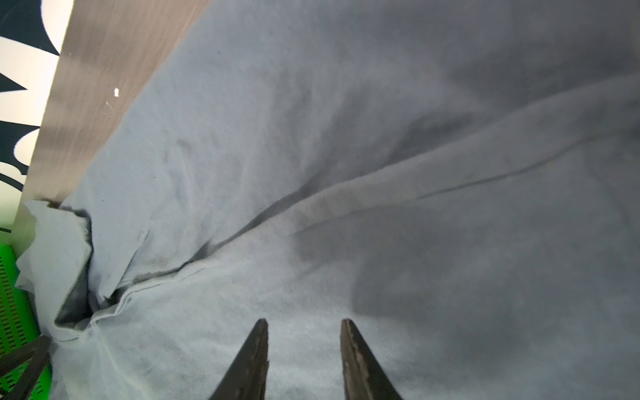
### Going 1 cm along the direction the fingers point: short of the fabric at pixel 378,163 still? Answer yes or no.
Yes

### Gripper-to-fabric at pixel 378,163 alignment offset, please.
3.2 cm to the right, then 5.9 cm up

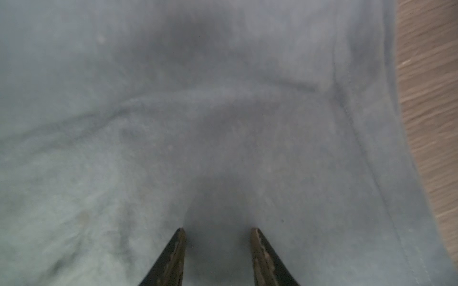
### Going 2 cm along the direction the fingers point: short of the fabric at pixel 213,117 still? Answer yes or no.
Yes

### Gripper-to-fabric alignment offset, please.
0.2 cm to the left, then 5.6 cm up

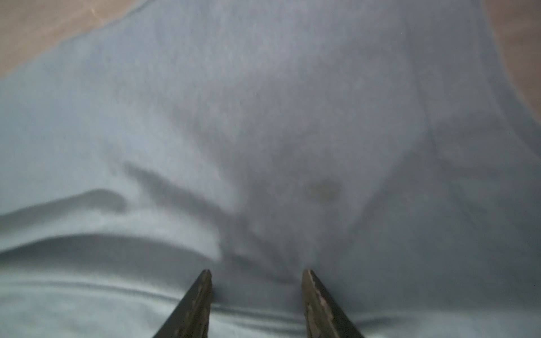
### Going 2 cm along the direction the fingers point: short of the fabric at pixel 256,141 still? Answer yes or no.
Yes

### Gripper-to-fabric alignment offset, please.
0.0 cm to the left, then 5.6 cm up

